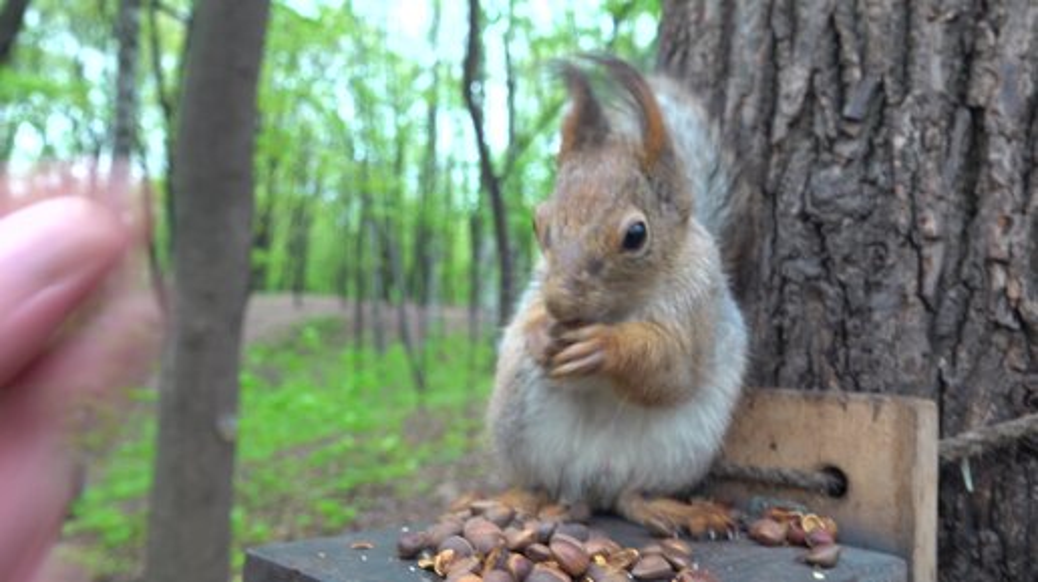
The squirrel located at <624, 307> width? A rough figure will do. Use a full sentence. Side to side, the width of the squirrel located at <624, 307> is about 11cm.
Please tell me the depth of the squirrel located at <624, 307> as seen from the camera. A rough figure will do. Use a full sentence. Measured from the camera, the squirrel located at <624, 307> is 73cm away.
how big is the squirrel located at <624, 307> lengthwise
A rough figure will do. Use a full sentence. Tip to tip, the squirrel located at <624, 307> measures about 21cm.
